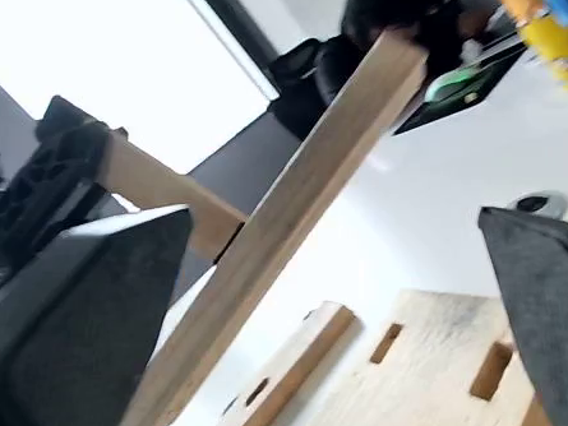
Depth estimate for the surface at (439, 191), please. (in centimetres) around 46.5 cm
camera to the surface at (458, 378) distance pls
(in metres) around 0.205 m
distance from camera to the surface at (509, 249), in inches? around 3.2 in
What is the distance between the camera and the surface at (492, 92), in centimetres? around 64.2 cm
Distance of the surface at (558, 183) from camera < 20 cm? no
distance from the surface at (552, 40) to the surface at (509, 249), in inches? around 19.0 in
